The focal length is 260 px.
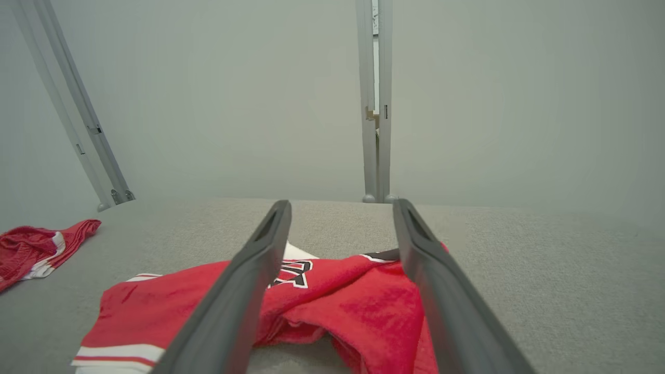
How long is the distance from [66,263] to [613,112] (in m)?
1.072

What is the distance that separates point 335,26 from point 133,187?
3.208 feet

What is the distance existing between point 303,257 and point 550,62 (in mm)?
653

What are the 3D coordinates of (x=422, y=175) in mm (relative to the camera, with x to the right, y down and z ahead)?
(245, -30, 708)

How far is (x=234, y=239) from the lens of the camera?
39.0 cm

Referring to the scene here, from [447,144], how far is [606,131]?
0.336 meters

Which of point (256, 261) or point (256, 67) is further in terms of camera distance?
point (256, 67)

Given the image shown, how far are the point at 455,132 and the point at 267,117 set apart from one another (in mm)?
513

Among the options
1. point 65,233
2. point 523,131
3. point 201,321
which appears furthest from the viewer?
point 523,131

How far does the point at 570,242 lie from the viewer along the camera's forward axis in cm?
32.8

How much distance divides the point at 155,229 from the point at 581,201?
3.112ft

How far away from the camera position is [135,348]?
20.8 centimetres

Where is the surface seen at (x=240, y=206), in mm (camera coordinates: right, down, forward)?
(-180, 41, 496)

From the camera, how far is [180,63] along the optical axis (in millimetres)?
745

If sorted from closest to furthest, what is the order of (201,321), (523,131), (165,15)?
1. (201,321)
2. (523,131)
3. (165,15)

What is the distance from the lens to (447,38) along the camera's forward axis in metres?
0.565

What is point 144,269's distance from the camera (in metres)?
0.344

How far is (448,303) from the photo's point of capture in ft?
0.210

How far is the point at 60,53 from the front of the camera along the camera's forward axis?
78.2 centimetres

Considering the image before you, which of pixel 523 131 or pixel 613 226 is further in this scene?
pixel 523 131

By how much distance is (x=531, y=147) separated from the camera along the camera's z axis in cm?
60.6

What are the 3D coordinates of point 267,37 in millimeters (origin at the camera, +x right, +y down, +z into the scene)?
(-170, -386, 659)

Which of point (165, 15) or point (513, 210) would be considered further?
point (165, 15)
